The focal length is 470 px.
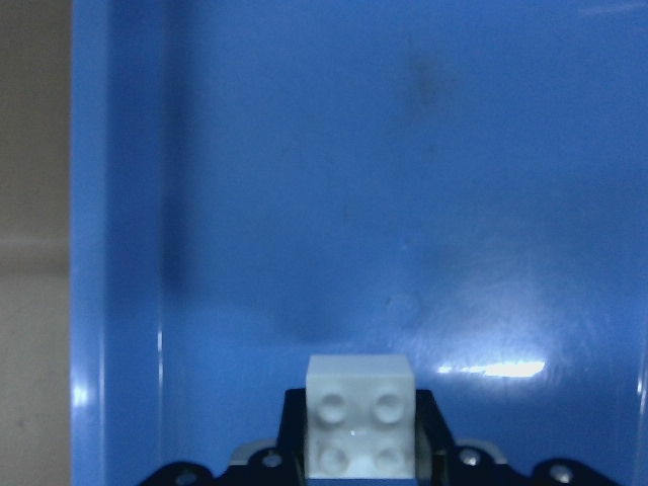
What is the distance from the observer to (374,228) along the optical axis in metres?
0.214

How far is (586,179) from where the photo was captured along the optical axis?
0.686 ft

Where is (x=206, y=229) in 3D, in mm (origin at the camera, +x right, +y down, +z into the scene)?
(-55, -7, 214)

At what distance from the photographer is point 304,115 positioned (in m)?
0.212

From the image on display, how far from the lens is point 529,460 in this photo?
221 mm

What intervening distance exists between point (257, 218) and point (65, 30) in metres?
0.123

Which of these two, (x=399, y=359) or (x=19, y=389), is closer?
(x=399, y=359)

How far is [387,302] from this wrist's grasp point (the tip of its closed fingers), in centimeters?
6.6

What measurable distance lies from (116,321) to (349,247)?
10.2cm

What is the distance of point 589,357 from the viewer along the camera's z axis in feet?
0.705

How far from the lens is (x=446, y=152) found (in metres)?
0.211

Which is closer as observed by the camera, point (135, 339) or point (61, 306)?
point (135, 339)

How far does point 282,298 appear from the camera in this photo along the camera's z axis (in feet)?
0.712

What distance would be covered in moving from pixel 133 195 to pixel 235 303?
65 millimetres

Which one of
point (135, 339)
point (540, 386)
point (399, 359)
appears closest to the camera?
point (399, 359)

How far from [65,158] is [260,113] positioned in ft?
0.309

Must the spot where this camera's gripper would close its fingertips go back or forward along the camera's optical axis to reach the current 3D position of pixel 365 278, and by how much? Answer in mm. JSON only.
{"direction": "forward", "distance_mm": 55}

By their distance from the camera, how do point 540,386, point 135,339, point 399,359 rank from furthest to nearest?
1. point 540,386
2. point 135,339
3. point 399,359

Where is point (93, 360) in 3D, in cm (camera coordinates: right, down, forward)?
(-8.8, 4.4, 17.7)

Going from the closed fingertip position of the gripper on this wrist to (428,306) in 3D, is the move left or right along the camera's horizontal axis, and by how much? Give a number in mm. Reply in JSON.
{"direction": "right", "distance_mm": 34}

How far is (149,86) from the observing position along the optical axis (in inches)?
7.62

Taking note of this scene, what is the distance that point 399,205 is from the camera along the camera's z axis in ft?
0.699

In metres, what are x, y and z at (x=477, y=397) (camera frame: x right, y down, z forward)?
(0.070, 0.071, 0.219)

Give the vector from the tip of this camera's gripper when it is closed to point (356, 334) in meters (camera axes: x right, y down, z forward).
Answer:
(0.002, -0.016, 0.057)

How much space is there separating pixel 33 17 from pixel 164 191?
10.4 centimetres

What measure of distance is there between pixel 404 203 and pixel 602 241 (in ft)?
0.297
